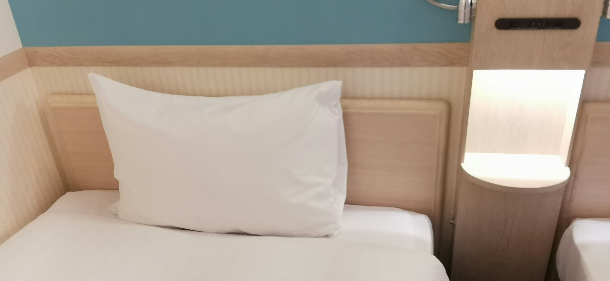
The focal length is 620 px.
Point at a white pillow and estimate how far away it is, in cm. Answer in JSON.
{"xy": [228, 159], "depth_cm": 161.0}
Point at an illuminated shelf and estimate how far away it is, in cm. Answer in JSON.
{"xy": [516, 172], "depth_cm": 161.2}
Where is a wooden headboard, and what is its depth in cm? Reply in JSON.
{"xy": [370, 140], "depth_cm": 175.3}
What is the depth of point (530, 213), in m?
1.621
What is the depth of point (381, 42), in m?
1.658
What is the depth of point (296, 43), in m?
1.700
